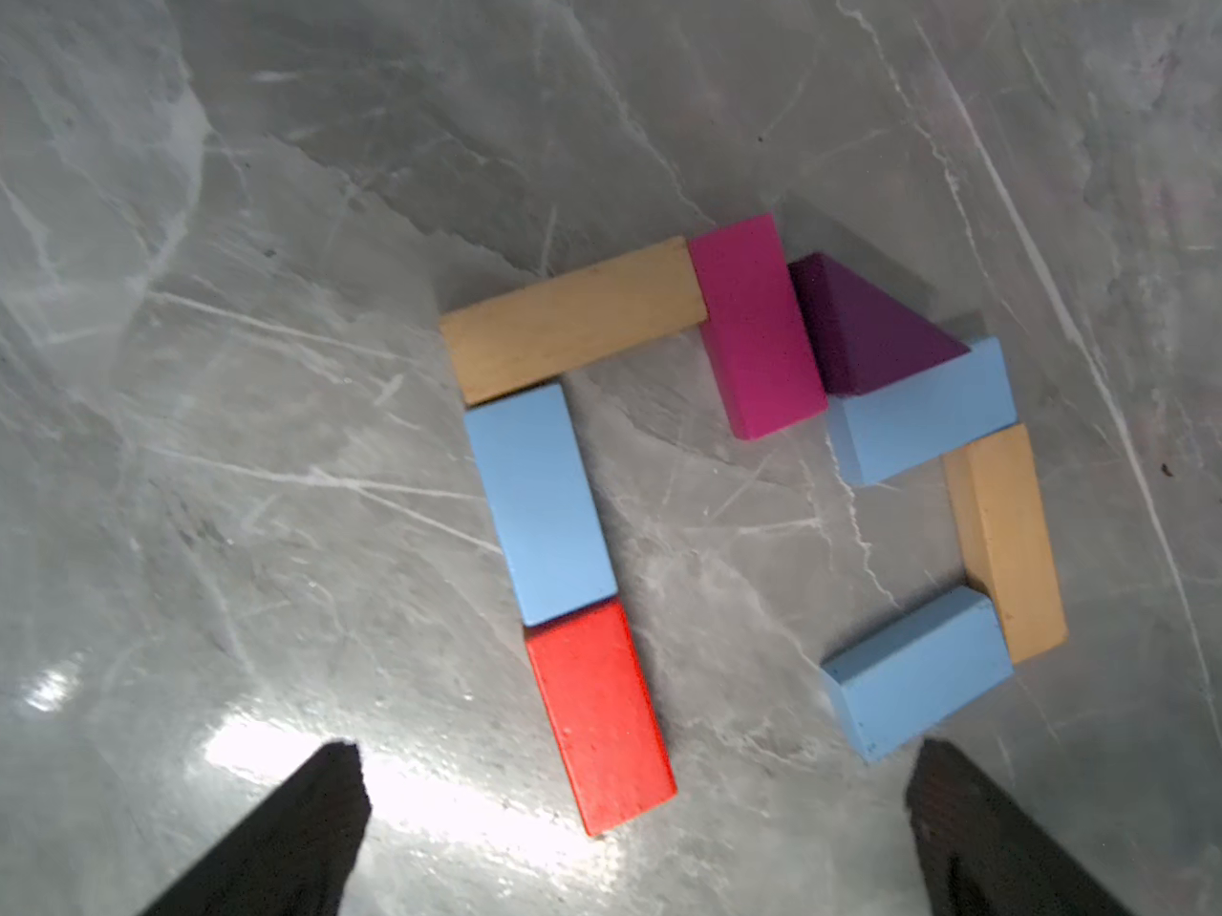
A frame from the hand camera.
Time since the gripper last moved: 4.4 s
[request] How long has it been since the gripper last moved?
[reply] 4.4 s
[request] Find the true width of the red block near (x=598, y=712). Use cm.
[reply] In reality, the red block near (x=598, y=712) is 3.0 centimeters wide.
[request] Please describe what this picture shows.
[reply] Colourful blocks are arranged in a winding chain on a grey, marble-patterned surface, with two dark gripper fingers at the bottom edge.
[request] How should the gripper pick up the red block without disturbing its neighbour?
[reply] Grip its long sides and lift straight up.
